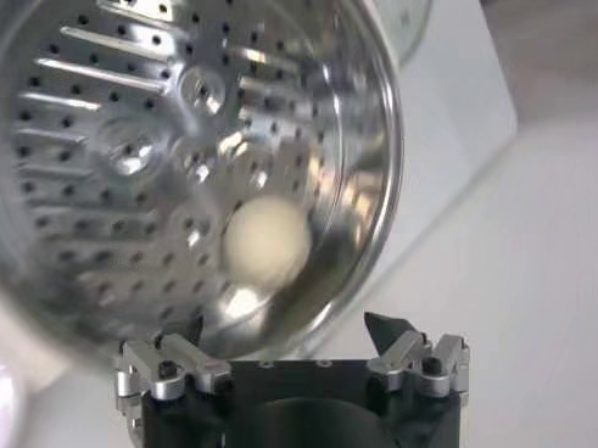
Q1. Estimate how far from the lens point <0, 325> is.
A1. 214 mm from the camera.

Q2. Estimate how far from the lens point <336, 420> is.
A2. 129 mm from the camera.

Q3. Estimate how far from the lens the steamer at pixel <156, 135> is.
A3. 292 mm from the camera.

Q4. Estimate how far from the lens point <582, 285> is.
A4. 487 mm from the camera.

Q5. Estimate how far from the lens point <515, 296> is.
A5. 517 mm from the camera.

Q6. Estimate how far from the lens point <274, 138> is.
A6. 344 mm from the camera.

